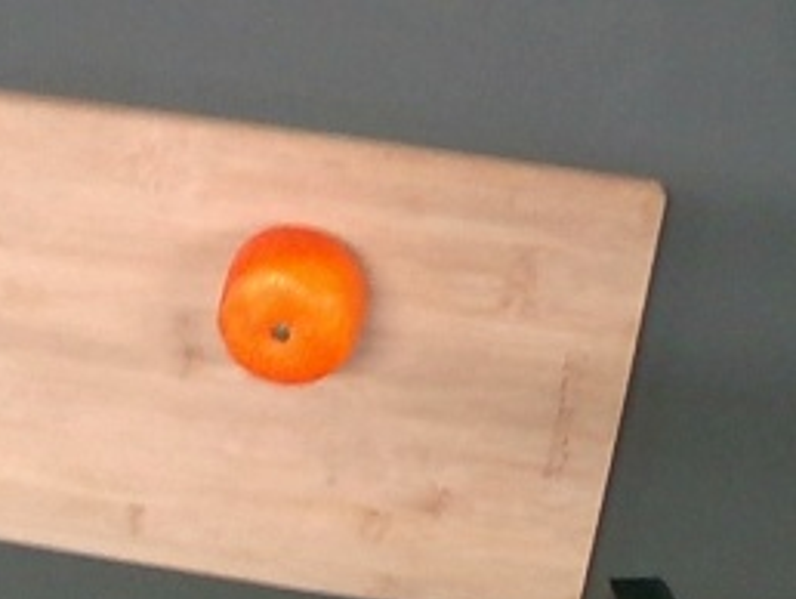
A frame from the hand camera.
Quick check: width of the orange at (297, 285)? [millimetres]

64 millimetres.

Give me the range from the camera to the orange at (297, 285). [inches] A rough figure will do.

20 inches.

